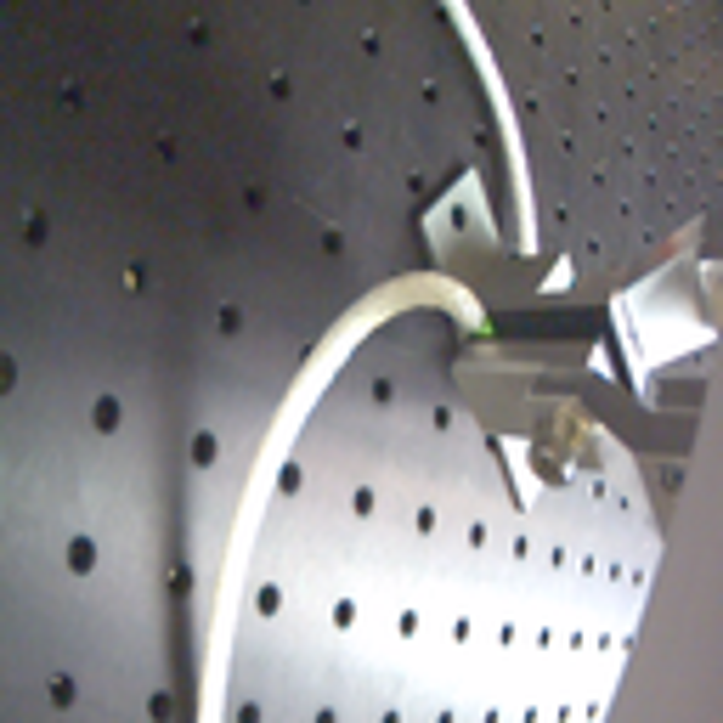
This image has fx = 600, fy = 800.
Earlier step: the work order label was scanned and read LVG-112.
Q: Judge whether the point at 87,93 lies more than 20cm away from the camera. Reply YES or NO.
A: NO.
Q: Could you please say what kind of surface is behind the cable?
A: A metal panel with holes
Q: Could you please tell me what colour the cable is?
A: White
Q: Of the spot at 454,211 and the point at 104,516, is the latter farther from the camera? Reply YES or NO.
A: NO.
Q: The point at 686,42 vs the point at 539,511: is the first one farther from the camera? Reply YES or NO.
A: YES.
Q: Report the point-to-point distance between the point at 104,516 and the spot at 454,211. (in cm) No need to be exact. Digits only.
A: 13
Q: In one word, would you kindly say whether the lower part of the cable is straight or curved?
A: Curved
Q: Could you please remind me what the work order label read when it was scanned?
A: LVG-112
